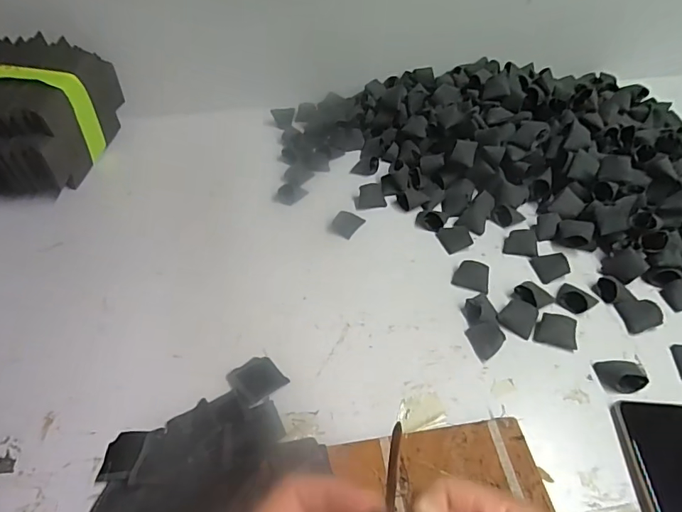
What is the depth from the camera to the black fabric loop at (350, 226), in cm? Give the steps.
Opposite edges: (334, 218), (357, 230)
True span across the view: about 3.8 cm
Span in the image = sqrt((357 - 334)^2 + (230 - 218)^2) = 26 px
Focal length: about 450 px
Distance from the camera = focal length * true span / span in the image = 450 * 3.8 / 26 = 65.8 cm
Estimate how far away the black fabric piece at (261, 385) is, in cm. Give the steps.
Opposite edges: (233, 391), (275, 365)
True span across the view: about 5.4 cm
Span in the image = sqrt((275 - 233)^2 + (391 - 365)^2) = 49 px
Distance from the camera = focal length * true span / span in the image = 450 * 5.4 / 49 = 49.6 cm
